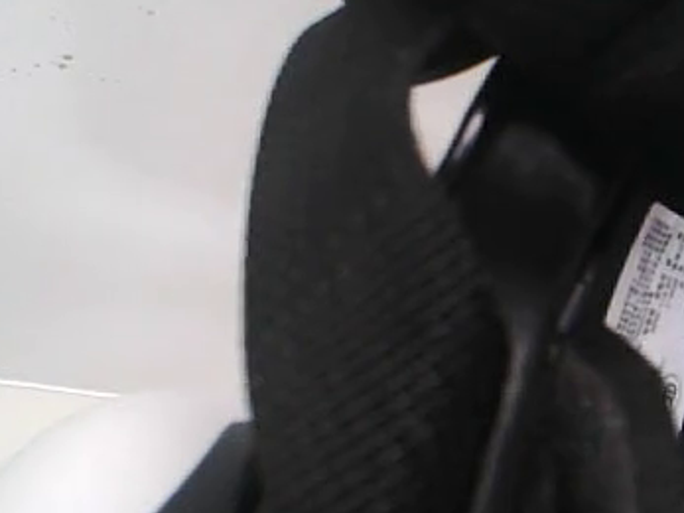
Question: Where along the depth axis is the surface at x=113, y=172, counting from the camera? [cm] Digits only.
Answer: 74.1

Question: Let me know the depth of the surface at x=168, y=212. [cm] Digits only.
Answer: 79.5

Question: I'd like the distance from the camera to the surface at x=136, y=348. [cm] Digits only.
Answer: 99.7

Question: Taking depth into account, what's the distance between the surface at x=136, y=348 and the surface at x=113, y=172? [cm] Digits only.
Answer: 30.1

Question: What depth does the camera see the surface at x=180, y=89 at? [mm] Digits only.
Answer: 666

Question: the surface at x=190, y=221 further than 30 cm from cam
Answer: yes

